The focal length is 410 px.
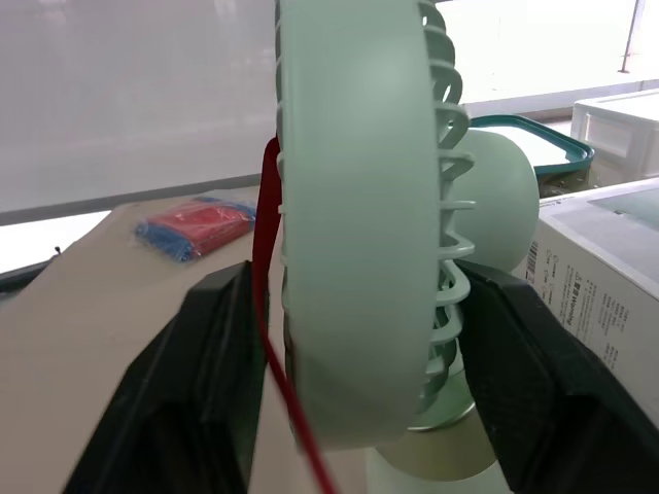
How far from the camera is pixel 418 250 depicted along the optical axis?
0.215 ft

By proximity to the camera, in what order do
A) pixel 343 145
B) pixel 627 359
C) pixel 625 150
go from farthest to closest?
pixel 625 150
pixel 627 359
pixel 343 145

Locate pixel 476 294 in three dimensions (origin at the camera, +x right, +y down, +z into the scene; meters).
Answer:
(0.028, 0.009, 0.076)

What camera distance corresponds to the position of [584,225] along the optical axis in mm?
280

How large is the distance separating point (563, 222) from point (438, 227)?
267 millimetres

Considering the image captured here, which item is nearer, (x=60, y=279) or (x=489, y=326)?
(x=489, y=326)

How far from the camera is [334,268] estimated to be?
0.213 feet

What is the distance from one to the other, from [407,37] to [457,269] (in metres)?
0.04

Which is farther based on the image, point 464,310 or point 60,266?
point 60,266

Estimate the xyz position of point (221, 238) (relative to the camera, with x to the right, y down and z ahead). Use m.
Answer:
(-0.128, -0.010, 0.486)

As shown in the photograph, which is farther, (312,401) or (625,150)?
(625,150)

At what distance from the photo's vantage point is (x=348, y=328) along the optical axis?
0.07 meters

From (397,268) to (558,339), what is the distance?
0.03 metres

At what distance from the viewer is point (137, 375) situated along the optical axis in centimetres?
6.1

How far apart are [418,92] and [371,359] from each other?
0.04m

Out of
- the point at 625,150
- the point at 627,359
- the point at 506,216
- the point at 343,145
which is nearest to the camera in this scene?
the point at 343,145

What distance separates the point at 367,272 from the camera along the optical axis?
0.07 m

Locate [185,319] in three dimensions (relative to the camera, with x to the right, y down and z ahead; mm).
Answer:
(-23, 12, 66)

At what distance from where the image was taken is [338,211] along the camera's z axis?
0.212ft

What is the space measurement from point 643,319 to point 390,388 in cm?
22.0

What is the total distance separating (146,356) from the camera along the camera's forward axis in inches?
2.45

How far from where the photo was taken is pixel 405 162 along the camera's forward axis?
0.215 ft

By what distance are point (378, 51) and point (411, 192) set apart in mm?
25
